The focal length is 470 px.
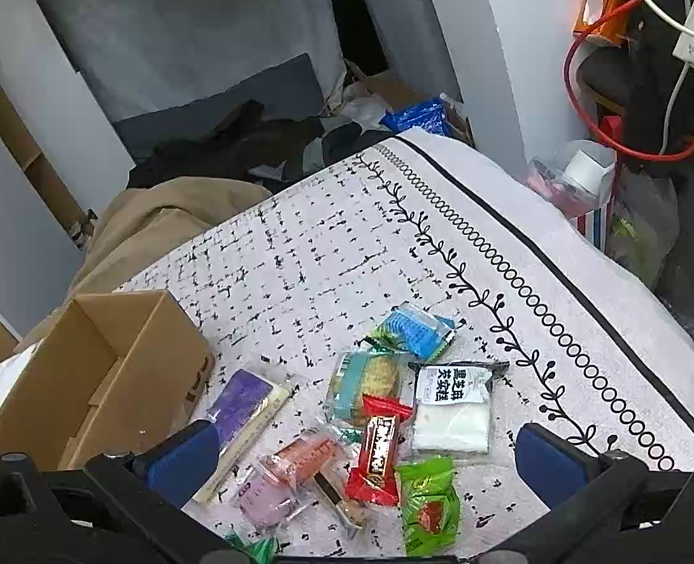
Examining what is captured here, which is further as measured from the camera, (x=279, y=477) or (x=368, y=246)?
(x=368, y=246)

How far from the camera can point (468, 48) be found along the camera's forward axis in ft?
3.022

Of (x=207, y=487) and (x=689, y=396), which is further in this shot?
(x=207, y=487)

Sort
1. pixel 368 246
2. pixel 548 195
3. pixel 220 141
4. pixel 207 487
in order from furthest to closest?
pixel 220 141, pixel 548 195, pixel 368 246, pixel 207 487

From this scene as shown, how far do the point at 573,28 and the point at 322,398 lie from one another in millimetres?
890

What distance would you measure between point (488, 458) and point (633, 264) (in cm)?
70.3

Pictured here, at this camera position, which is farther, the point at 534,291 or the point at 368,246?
the point at 368,246

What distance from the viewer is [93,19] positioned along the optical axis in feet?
5.130

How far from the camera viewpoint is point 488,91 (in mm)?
941

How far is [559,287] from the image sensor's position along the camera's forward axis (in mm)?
343

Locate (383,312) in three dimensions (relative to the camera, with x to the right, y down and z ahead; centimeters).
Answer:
(3.2, 2.7, 41.6)

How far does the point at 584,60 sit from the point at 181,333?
93.1 cm

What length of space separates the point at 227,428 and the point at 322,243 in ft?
0.807

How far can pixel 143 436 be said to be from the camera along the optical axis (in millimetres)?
351

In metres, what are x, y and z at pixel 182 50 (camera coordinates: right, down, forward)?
(-0.716, -1.007, 1.793)

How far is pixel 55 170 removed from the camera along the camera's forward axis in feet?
5.806

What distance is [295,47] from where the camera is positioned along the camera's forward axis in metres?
1.927

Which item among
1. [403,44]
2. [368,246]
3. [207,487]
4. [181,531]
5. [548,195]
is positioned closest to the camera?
[181,531]

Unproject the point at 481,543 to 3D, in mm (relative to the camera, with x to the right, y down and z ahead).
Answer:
(79, 156, 244)

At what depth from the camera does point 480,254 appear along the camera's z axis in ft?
1.326

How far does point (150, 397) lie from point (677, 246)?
0.837m

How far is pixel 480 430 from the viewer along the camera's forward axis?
0.283 metres

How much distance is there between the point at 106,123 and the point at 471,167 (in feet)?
5.782
